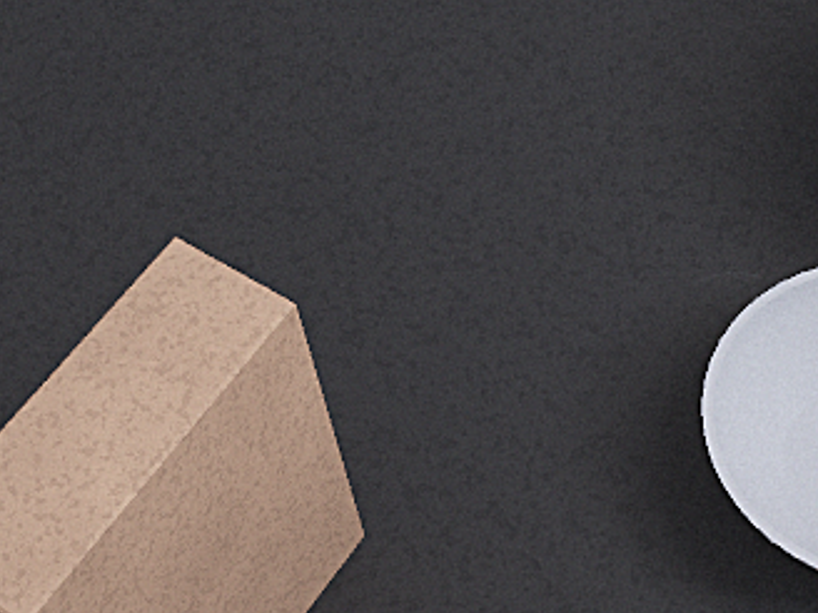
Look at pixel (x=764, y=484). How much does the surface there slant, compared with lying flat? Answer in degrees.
About 47°
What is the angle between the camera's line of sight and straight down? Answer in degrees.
About 34°
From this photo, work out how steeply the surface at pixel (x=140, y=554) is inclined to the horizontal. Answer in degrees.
About 90°
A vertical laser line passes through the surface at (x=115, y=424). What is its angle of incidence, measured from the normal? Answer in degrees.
About 0°
